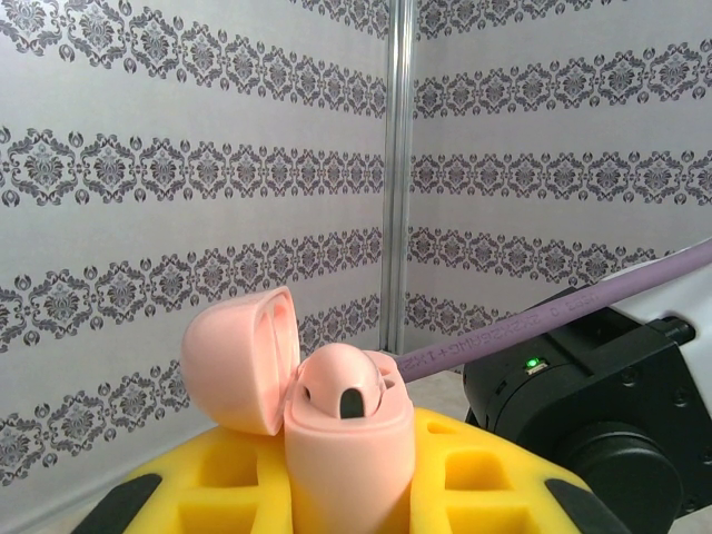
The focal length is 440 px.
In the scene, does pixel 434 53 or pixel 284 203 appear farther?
pixel 434 53

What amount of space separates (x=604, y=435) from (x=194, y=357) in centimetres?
12.1

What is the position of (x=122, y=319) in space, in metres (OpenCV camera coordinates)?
(-0.253, 0.055, 0.489)

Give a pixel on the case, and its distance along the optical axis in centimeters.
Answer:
(350, 445), 5.9 centimeters

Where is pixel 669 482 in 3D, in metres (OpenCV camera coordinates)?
(0.089, 0.059, 0.121)

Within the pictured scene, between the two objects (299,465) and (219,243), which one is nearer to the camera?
(299,465)

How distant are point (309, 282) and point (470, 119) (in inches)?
15.29

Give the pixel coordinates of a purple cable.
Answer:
(556, 317)

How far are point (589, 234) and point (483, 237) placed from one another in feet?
0.549

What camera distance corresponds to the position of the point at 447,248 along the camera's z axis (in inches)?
31.99

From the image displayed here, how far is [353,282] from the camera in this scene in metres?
0.812

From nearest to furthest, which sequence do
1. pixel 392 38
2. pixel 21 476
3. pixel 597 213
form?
pixel 21 476, pixel 597 213, pixel 392 38

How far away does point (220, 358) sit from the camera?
6.5 cm

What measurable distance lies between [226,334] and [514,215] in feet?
2.394

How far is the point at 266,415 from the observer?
0.066 meters

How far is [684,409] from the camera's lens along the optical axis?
13.1 centimetres

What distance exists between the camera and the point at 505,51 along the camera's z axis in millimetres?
693

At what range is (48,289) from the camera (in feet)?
1.402

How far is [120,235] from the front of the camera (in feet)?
1.560
